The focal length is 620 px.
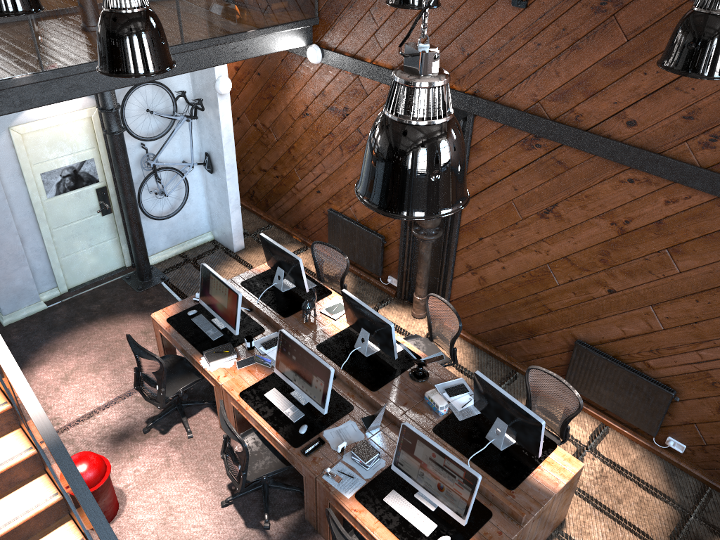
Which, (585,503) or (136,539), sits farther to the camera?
(585,503)

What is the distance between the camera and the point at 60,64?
5.43 metres

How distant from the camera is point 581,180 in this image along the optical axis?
563 centimetres

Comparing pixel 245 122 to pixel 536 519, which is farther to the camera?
pixel 245 122

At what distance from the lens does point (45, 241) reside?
7.57 meters

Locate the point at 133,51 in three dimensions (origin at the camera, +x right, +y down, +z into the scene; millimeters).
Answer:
(-1259, -1216, 3473)

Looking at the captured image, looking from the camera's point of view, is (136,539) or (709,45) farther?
(136,539)

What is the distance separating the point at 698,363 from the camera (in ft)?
18.1

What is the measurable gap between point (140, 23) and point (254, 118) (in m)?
5.55

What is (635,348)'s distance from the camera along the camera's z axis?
5.91m

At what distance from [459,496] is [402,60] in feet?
14.4

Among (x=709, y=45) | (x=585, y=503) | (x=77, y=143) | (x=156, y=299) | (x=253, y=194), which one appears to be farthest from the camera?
(x=253, y=194)

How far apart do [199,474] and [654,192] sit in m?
4.75

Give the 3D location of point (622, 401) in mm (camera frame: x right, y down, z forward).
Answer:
(2592, 1294, 6153)

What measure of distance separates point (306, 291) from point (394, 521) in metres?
2.83

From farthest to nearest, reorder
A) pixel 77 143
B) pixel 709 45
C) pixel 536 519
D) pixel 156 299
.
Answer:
pixel 156 299
pixel 77 143
pixel 536 519
pixel 709 45

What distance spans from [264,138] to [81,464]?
5.30 metres

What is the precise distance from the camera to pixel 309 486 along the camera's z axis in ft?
16.8

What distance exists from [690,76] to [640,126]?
1541mm

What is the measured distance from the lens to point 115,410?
644 cm

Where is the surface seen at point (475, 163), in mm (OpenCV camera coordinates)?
(1189, -1095, 6412)

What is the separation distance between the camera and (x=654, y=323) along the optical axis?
5.66 meters

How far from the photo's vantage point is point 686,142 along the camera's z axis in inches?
191
